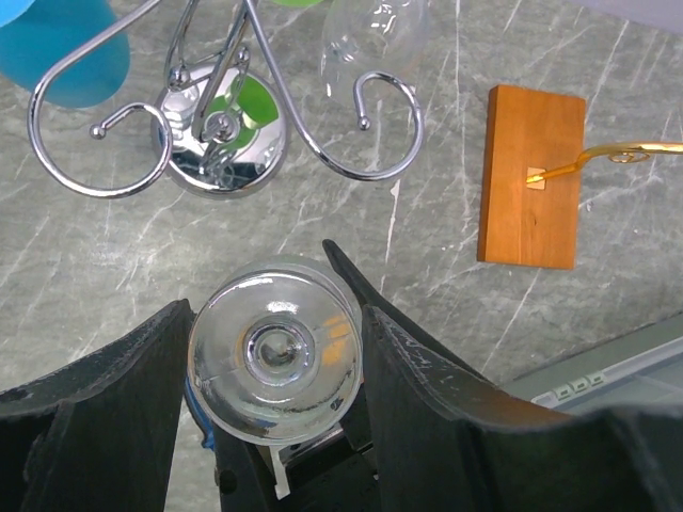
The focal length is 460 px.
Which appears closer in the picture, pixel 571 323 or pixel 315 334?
pixel 315 334

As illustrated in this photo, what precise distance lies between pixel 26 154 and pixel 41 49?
279mm

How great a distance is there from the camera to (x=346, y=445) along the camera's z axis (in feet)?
0.719

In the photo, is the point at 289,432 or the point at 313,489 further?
the point at 313,489

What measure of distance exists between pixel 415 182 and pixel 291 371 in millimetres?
444

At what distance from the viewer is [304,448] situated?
0.225 m

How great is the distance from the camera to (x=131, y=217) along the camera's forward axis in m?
0.475

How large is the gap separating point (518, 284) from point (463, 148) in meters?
0.181

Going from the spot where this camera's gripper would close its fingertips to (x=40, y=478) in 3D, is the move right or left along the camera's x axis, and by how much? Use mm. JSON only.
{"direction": "left", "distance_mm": 18}

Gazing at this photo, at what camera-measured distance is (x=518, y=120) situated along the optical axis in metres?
0.574

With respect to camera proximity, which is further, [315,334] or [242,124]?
[242,124]

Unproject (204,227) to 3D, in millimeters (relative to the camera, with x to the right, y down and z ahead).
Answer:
(-151, -31, 495)

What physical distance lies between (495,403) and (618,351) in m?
0.561

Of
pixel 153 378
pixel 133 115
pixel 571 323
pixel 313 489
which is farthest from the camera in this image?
pixel 571 323

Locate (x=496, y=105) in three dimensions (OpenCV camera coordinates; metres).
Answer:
(0.183, -0.180, 0.568)

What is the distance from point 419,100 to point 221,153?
0.809ft

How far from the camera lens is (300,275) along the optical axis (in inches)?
5.86

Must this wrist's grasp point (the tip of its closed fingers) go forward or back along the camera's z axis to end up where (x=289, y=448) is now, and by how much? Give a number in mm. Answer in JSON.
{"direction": "forward", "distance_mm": 80}

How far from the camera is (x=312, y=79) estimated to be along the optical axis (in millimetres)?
528

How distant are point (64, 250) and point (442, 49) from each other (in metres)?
0.492

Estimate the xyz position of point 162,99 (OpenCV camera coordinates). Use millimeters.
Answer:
(-188, -164, 468)

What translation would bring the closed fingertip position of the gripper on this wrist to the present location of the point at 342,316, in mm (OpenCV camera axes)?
(20, 1, 2)

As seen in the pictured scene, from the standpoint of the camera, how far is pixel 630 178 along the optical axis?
2.097 feet

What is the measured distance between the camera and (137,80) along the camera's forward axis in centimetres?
47.7

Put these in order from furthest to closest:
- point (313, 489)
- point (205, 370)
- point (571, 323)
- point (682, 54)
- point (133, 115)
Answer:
point (682, 54) → point (571, 323) → point (133, 115) → point (313, 489) → point (205, 370)

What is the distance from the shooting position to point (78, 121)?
1.513 ft

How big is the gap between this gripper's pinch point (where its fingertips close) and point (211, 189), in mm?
367
